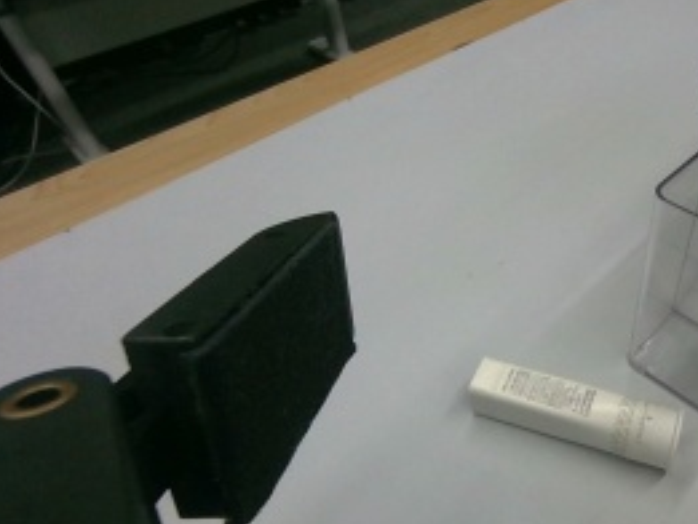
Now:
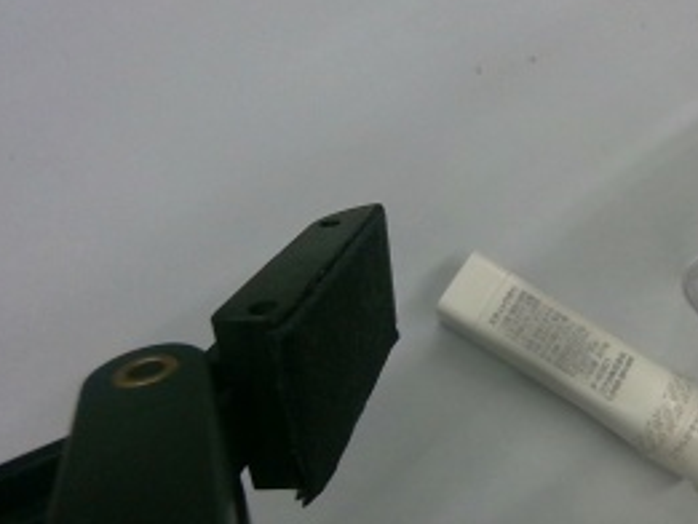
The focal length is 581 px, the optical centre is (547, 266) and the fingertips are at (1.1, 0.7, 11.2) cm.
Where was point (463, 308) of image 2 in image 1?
[484, 386]
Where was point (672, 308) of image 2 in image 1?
[624, 374]
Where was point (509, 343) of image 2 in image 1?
[517, 399]
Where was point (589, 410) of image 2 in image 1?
[580, 439]
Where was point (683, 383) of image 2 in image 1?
[632, 398]
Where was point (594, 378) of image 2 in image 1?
[573, 406]
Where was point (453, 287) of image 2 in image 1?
[475, 377]
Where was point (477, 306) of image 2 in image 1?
[492, 383]
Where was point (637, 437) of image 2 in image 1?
[614, 442]
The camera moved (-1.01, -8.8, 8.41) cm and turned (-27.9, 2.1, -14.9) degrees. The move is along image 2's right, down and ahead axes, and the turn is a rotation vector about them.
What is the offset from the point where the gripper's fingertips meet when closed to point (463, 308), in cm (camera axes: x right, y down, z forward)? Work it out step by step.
In image 1: (484, 386)
Lens distortion: small
With the camera's turn undone = (484, 386) rotated by (27.9, -2.1, 14.9) degrees = (469, 76)
Parallax in y = 76 - 308 = -232 px
Pixels from centre = 76 - 266 = -190 px
Depth = (focal length * move down - pixels from centre * move ahead) / parallax = (581 * (-8.8) - (-190) * 8.41) / (-232) = (-5112.8 - (-1597.9)) / (-232) = -3514.9 / (-232) = 15.2 cm
Right of the camera = (x - centre x) * depth / focal length = (463 - 547) * 15.2 / 581 = -2.2 cm
Down from the camera = (y - centre y) * depth / focal length = (308 - 266) * 15.2 / 581 = 1.1 cm
Offset = (right, down, depth) - fingertips = (-2.2, 1.1, 15.2) - (1.1, 0.7, 11.2) = (-3.3, 0.4, 4.0) cm
Between the fingers? no
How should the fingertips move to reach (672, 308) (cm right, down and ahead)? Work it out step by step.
In image 1: (624, 374)
Lens distortion: small
With the camera's turn undone = (624, 374) rotated by (27.9, -2.1, 14.9) degrees = (611, 102)
Parallax in y = 102 - 308 = -206 px
Pixels from centre = 102 - 266 = -164 px
Depth = (focal length * move down - pixels from centre * move ahead) / parallax = (581 * (-8.8) - (-164) * 8.41) / (-206) = (-5112.8 - (-1379.24)) / (-206) = -3733.56 / (-206) = 18.1 cm
Right of the camera = (x - centre x) * depth / focal length = (672 - 547) * 18.1 / 581 = 3.9 cm
Down from the camera = (y - centre y) * depth / focal length = (308 - 266) * 18.1 / 581 = 1.3 cm
Offset = (right, down, depth) - fingertips = (3.9, 1.3, 18.1) - (1.1, 0.7, 11.2) = (2.8, 0.6, 6.9) cm
Between the fingers? no
